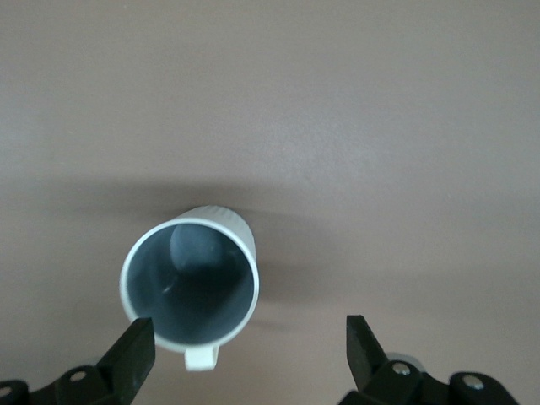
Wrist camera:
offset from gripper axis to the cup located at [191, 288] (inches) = 2 left / 1 down
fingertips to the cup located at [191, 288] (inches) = 5
